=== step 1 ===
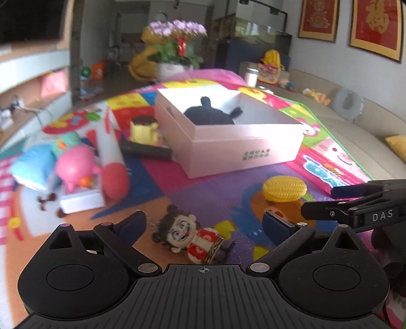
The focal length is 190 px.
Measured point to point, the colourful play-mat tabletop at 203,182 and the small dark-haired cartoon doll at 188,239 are 4 in apart.
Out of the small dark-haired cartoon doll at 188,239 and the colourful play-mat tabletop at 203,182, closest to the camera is the small dark-haired cartoon doll.
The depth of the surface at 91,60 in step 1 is 122 in.
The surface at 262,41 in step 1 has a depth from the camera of 83 in.
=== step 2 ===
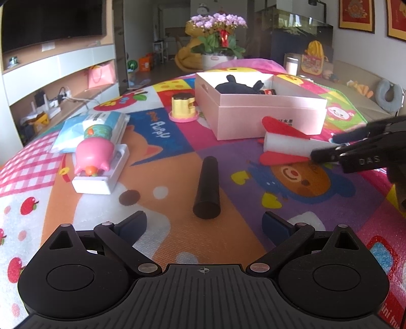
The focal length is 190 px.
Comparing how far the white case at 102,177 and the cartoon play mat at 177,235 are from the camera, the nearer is the cartoon play mat.
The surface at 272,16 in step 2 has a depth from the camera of 69 in.
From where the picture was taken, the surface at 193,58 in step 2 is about 66 in away.
